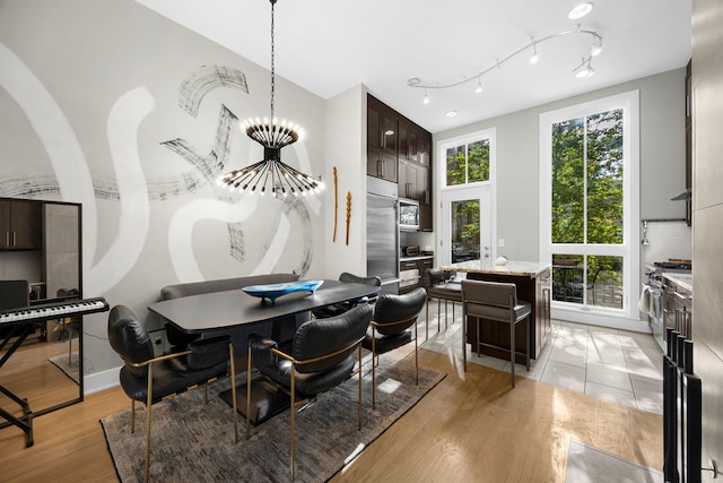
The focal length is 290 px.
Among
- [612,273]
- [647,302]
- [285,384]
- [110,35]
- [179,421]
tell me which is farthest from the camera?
[612,273]

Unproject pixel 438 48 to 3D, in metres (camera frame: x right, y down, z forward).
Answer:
(0.88, -2.19, 3.24)

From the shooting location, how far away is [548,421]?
2018 millimetres

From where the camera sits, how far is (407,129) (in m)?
5.16

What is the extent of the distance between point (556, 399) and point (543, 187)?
3.39 metres

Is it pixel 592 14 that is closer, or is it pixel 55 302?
pixel 55 302

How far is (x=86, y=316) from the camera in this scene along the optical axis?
93.1 inches

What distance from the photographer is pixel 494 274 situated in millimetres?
2826

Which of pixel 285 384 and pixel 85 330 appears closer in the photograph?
pixel 285 384

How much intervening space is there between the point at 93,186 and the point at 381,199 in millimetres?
3270

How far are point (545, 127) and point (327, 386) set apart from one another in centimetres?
499

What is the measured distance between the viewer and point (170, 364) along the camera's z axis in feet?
5.95

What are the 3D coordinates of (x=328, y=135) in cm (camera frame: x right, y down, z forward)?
(-51, -163, 439)

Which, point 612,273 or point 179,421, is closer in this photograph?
point 179,421

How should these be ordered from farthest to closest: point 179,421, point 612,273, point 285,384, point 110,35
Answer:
point 612,273
point 110,35
point 179,421
point 285,384

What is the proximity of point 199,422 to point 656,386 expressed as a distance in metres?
3.68

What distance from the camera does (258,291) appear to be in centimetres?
219

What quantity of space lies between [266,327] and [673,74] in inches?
226

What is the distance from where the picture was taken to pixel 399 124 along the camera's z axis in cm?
494

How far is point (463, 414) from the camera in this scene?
6.90 feet

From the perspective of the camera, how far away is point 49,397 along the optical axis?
218cm

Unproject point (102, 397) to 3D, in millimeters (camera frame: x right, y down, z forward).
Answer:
(-2124, 1277, 2348)

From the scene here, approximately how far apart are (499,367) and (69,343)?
148 inches
